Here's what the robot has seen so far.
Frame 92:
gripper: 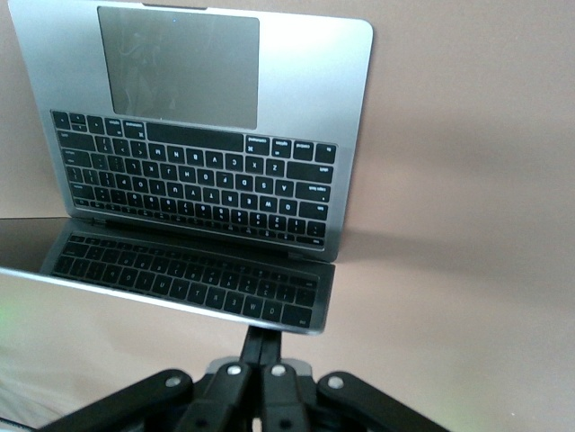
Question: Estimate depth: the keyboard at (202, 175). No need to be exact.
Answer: 33 cm

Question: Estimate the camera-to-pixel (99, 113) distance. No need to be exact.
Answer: 32 cm

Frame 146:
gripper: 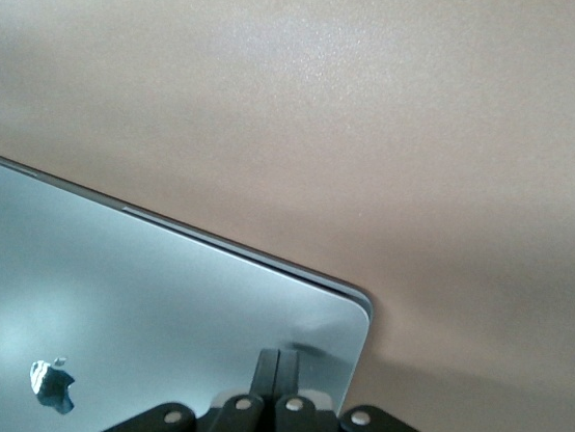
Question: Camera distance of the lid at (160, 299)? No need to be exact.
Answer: 20 cm

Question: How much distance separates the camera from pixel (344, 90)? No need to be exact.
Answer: 16 cm

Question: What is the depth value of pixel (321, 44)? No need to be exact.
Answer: 16 cm

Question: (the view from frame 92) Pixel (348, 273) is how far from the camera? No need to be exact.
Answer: 35 cm

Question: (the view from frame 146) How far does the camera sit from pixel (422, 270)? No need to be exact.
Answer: 17 cm

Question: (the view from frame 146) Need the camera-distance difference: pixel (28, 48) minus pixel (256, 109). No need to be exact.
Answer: 3 cm

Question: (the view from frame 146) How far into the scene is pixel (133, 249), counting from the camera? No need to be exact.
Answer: 20 cm

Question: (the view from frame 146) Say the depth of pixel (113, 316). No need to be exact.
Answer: 21 cm

